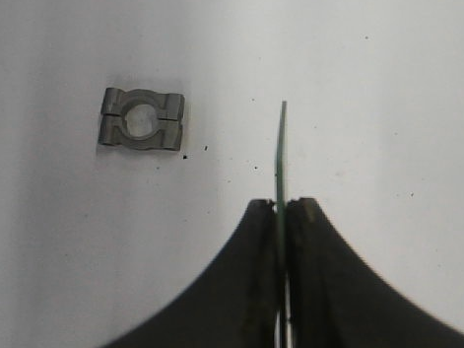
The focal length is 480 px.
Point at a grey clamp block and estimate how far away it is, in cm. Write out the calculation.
Pixel: (165, 136)
Endpoints: (103, 117), (181, 122)
Apparent size = √((181 − 103)² + (122 − 117)²) = 78 px
Actual size ≈ 5.1 cm
Distance from the camera = focal length × actual size ÷ apparent size = 480 × 5.1 ÷ 78 = 31.4 cm
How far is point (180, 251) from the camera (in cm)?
30.7
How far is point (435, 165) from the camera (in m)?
0.32
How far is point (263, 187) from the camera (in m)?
0.32
